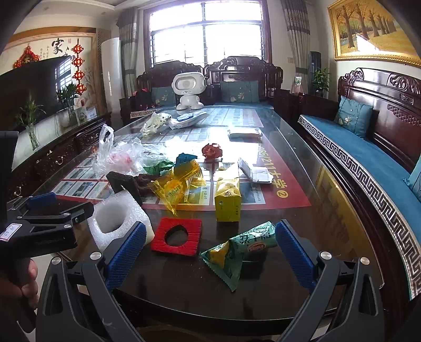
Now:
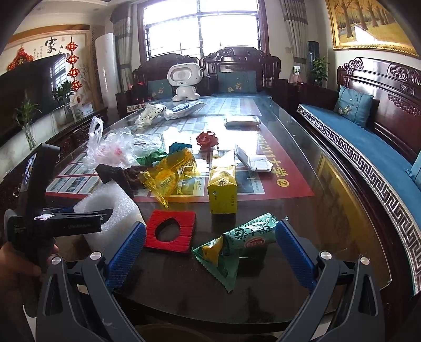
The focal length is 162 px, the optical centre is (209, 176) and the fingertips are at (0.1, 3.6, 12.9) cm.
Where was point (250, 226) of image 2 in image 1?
[253, 233]
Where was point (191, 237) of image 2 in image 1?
[198, 242]
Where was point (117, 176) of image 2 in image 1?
[128, 184]
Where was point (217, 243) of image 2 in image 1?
[223, 247]
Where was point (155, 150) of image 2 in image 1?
[162, 160]
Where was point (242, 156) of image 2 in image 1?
[245, 168]
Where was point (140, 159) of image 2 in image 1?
[148, 168]
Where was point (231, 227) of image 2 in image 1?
[236, 234]
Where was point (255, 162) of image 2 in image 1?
[257, 174]
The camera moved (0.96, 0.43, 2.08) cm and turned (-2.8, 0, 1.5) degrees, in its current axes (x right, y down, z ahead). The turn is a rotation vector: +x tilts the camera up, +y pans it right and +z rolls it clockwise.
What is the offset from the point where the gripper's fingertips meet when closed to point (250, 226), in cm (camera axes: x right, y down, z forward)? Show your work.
Same point in image 1: (253, 233)
Lens distortion: small
Corrected for the turn = (253, 233) rotated by (2.8, 0, -1.5) degrees = (254, 223)
Shift in x = 254 - 250 = 4 px, too small to triangulate
Depth ≈ 14.2 cm
Right of the camera ≈ 3.9 cm
Down from the camera ≈ 4.7 cm
Offset = (right, down, depth) - fingertips = (3.9, 4.7, 14.2) - (0.1, 3.6, 12.9) = (3.8, 1.1, 1.3) cm
Would the fingertips close on that exact spot? maybe
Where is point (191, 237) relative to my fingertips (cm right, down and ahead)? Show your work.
Same point in image 1: (198, 242)
Lens distortion: small
Corrected for the turn = (198, 242) rotated by (2.8, 0, -1.5) degrees = (200, 233)
Shift in x = 200 - 191 = 9 px, too small to triangulate
Depth ≈ 18.8 cm
Right of the camera ≈ -2.2 cm
Down from the camera ≈ 7.4 cm
Offset = (right, down, depth) - fingertips = (-2.2, 7.4, 18.8) - (0.1, 3.6, 12.9) = (-2.3, 3.8, 5.9) cm
Would the fingertips close on that exact spot? no
